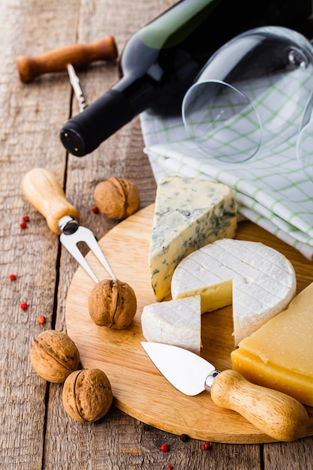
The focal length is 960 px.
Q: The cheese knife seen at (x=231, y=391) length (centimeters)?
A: 13.2
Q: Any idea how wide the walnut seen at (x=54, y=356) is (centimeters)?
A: 4.0
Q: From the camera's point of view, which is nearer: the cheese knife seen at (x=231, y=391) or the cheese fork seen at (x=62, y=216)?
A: cheese knife
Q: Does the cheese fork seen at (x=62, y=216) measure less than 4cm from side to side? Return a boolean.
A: true
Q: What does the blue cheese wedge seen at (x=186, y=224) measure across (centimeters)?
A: 6.9
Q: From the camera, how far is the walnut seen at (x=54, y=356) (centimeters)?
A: 72.1
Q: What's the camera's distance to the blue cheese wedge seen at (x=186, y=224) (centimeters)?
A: 78.4
